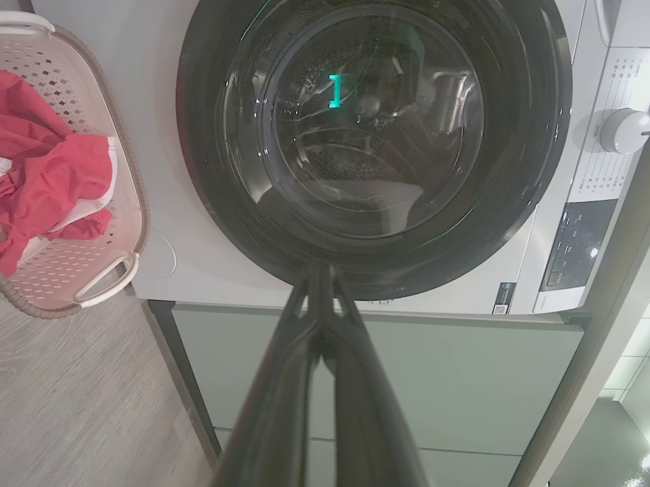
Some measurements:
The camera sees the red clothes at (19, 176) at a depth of 0.373 m.
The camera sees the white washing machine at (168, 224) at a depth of 0.579 m.
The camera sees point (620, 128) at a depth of 0.409 m.
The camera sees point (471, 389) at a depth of 0.682 m.
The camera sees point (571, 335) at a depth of 0.586 m.
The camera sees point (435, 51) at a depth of 0.427 m.
